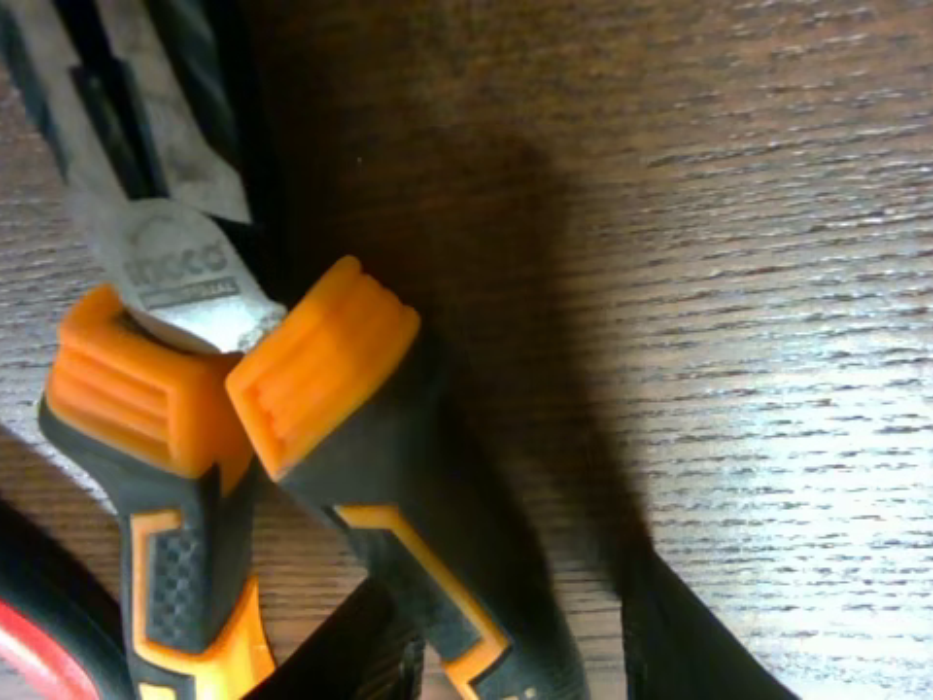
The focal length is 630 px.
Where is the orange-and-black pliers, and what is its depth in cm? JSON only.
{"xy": [214, 382], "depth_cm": 6.9}
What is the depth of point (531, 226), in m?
0.073
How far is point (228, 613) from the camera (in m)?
0.084
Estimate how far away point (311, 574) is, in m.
0.103
